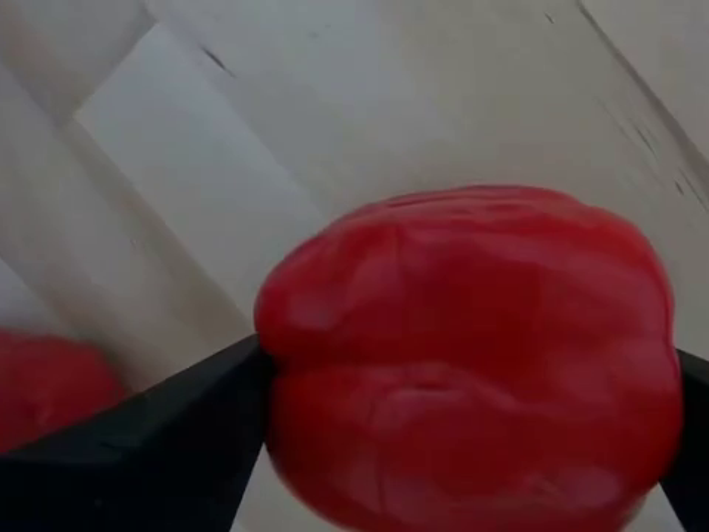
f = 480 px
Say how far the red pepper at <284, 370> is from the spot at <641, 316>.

~6.2 cm

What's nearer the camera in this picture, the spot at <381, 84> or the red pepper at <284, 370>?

the red pepper at <284, 370>

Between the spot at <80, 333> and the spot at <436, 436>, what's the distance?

~12.3 cm

